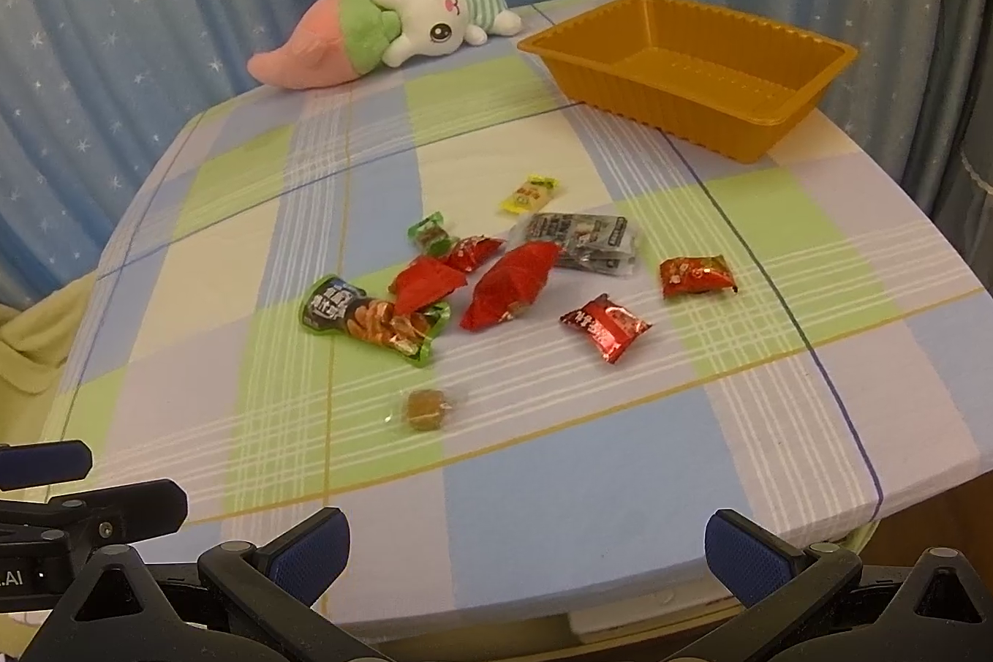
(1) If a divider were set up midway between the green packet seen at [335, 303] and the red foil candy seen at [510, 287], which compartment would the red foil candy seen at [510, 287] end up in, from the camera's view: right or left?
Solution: Right
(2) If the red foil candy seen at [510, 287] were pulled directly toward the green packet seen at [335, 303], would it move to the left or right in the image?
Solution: Left
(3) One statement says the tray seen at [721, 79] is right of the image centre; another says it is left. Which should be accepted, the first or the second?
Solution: The first
